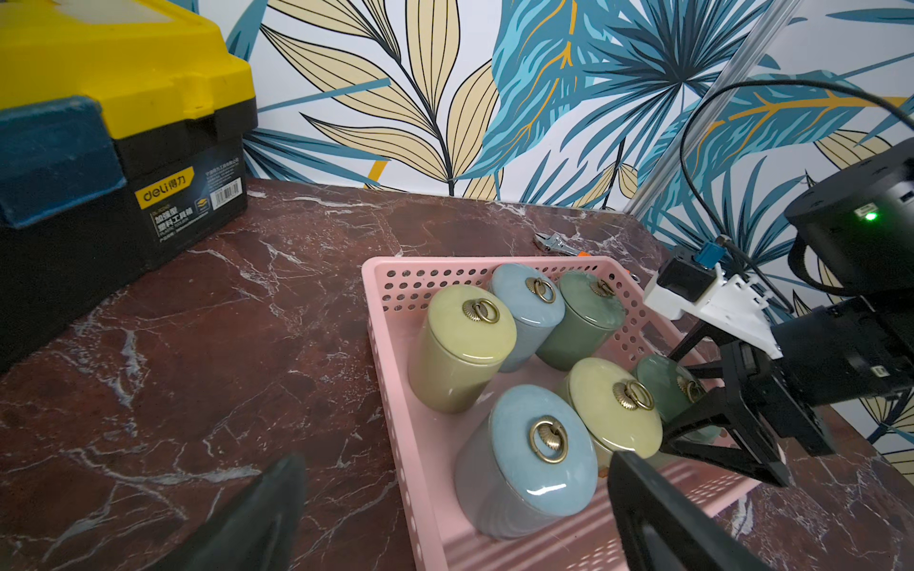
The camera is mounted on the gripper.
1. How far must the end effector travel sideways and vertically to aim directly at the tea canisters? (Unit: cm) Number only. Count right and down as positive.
5.1, 9.7
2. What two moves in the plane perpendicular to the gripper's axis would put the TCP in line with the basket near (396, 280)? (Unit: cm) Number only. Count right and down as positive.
-5.8, 5.0
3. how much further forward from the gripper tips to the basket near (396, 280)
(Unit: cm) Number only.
21.8
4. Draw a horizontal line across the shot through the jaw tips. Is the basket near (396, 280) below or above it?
above
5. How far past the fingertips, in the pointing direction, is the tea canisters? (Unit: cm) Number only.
6.2
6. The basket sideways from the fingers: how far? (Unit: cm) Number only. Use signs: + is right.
-5.8
